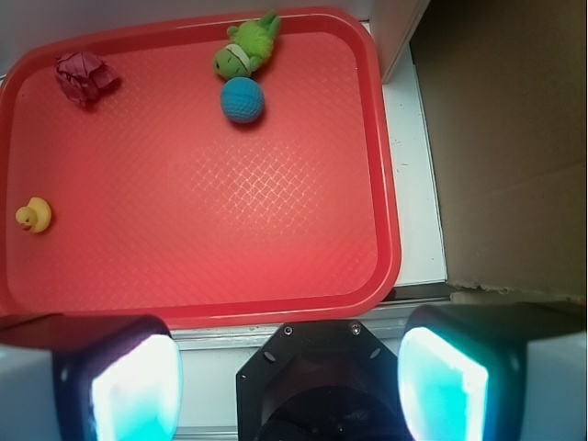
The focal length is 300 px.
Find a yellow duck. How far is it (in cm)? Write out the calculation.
Location: (33, 216)
Endpoints: (26, 205), (45, 228)
Size in pixels = sqrt((45 - 26)^2 + (228 - 205)^2) = 30 px
Physical size ≈ 3.1 cm
Depth = focal length * physical size / size in pixels = 300 * 3.1 / 30 = 31.0 cm
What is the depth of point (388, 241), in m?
0.29
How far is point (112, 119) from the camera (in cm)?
33.0
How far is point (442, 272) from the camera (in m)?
0.31
